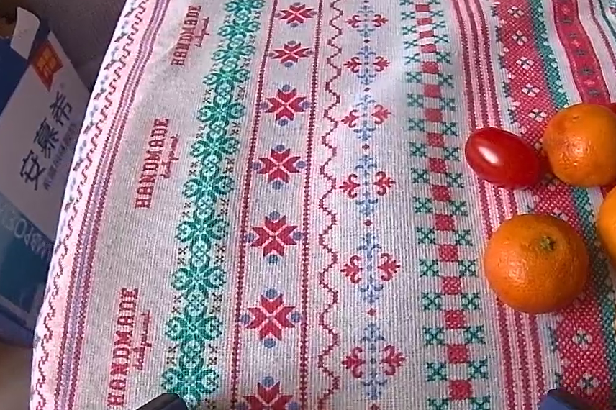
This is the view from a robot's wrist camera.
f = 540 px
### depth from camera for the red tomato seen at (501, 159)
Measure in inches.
7.0 in

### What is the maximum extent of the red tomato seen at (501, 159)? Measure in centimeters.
2.8 cm

